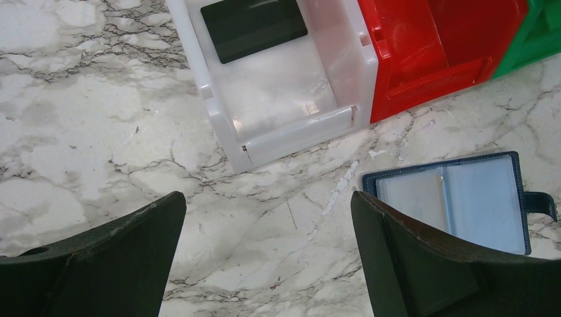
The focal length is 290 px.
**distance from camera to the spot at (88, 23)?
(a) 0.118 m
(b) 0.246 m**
b

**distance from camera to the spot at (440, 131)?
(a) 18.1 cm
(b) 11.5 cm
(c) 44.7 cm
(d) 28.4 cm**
d

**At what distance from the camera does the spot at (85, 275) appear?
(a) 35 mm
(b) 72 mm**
b

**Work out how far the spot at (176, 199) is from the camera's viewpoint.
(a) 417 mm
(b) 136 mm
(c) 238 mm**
b

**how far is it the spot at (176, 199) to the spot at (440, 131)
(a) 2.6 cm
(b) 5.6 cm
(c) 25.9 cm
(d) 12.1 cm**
c

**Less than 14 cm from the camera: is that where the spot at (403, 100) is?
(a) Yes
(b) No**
b

